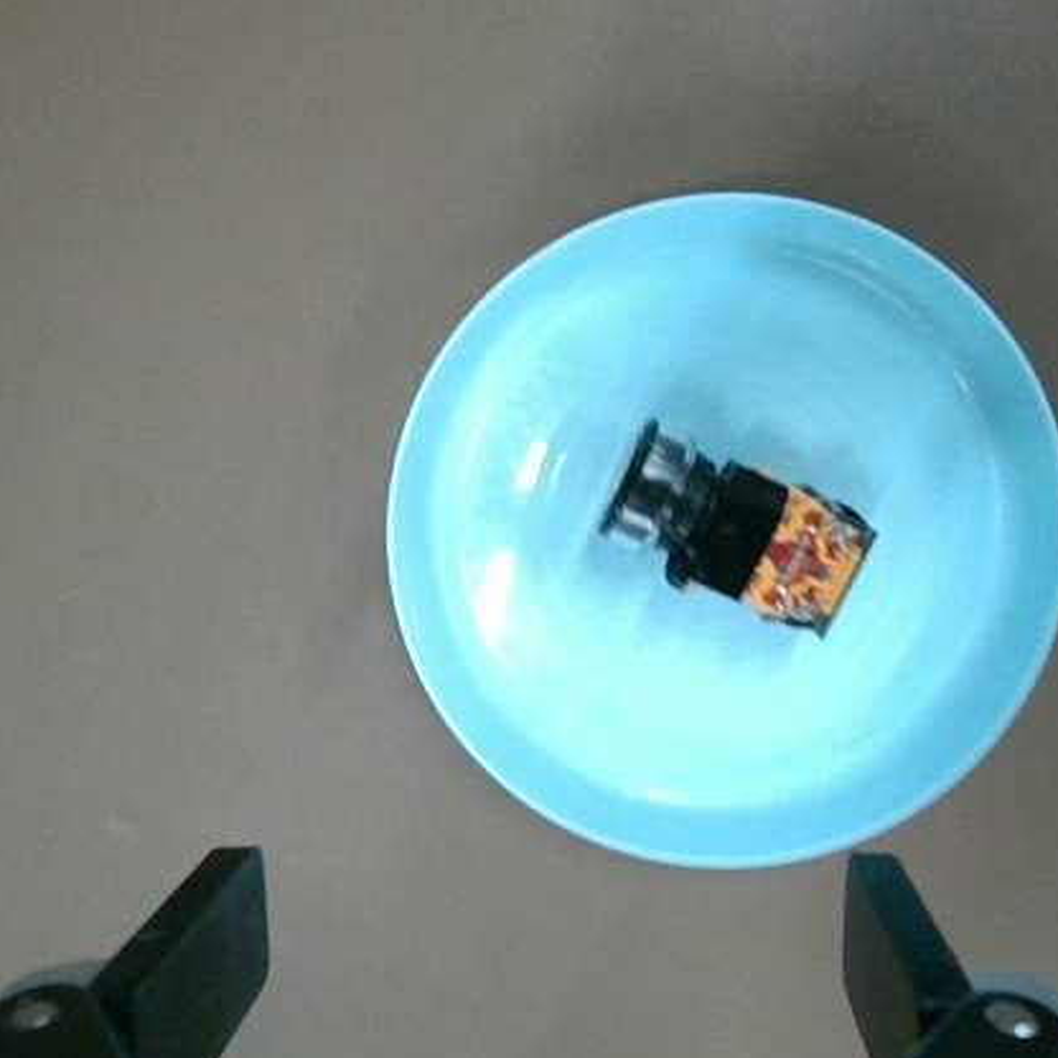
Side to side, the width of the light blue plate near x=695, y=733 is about 18.3 cm.
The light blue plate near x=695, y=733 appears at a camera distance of 28.8 cm.
